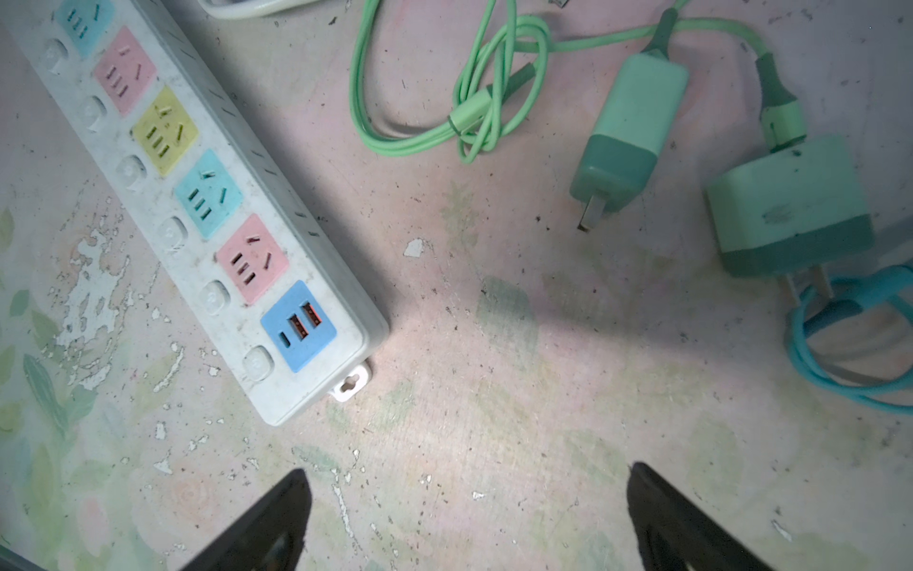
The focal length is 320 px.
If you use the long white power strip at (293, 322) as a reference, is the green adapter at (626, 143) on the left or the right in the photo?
right
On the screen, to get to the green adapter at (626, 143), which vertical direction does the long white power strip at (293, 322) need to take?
up
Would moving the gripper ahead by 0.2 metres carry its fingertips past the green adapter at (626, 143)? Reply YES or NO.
YES
